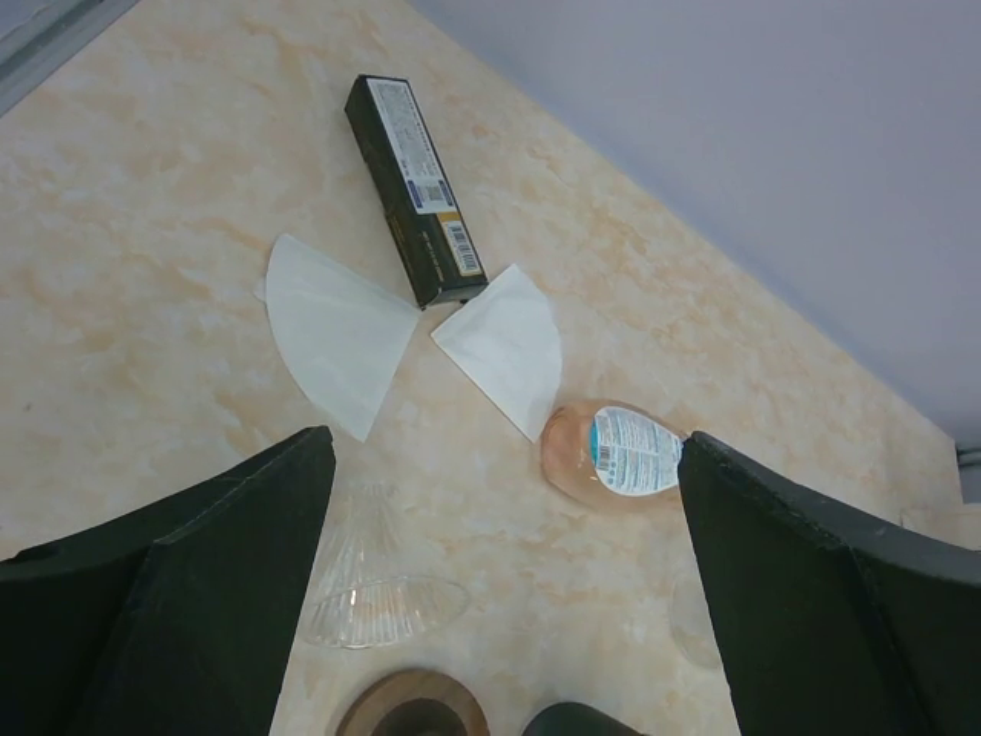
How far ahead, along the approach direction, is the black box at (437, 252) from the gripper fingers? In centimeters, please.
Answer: Approx. 26.7 cm
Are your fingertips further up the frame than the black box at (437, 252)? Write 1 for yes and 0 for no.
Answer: 0
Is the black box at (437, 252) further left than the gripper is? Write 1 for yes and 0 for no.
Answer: 1
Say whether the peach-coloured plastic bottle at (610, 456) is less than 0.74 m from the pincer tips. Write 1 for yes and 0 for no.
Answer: 1
